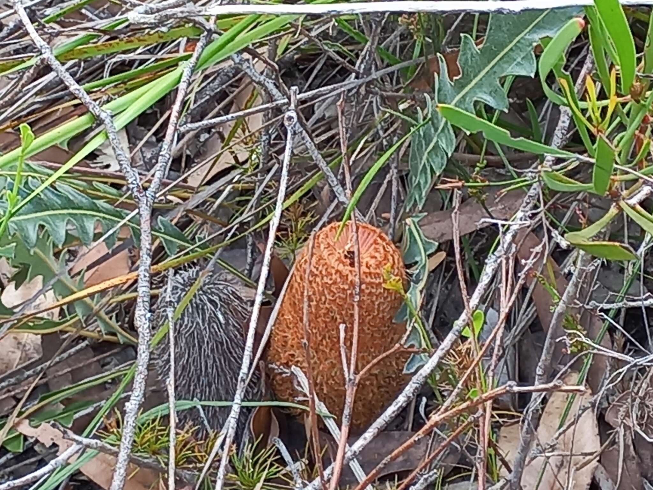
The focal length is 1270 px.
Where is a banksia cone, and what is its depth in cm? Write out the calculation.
Position in the image: (336, 314)
Edges: (334, 413), (350, 221)
Size in pixels = √((350 - 334)² + (413 - 221)²) = 193 px
Real size ≈ 9.5 cm
Distance from the camera = focal length × real size / size in pixels = 1270 × 9.5 / 193 = 62.5 cm
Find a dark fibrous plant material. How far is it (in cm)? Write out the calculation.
Position in the image: (207, 347)
Edges: (196, 268), (213, 428)
Size in pixels = √((213 - 196)² + (428 - 268)²) = 161 px
Real size ≈ 8.3 cm
Distance from the camera = focal length × real size / size in pixels = 1270 × 8.3 / 161 = 65.5 cm
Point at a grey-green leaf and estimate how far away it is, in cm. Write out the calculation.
Position in the image: (479, 85)
Edges: (406, 203), (537, 11)
Size in pixels = √((537 - 406)² + (203 - 11)²) = 232 px
Real size ≈ 11.2 cm
Distance from the camera = focal length × real size / size in pixels = 1270 × 11.2 / 232 = 61.3 cm
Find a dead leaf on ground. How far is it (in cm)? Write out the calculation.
Position in the image: (550, 304)
Edges: (519, 231), (600, 384)
Size in pixels = √((600 - 519)² + (384 - 231)²) = 173 px
Real size ≈ 9.1 cm
Distance from the camera = focal length × real size / size in pixels = 1270 × 9.1 / 173 = 66.8 cm
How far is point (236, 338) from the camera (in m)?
0.660
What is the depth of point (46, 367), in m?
0.697
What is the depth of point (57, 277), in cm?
67.1
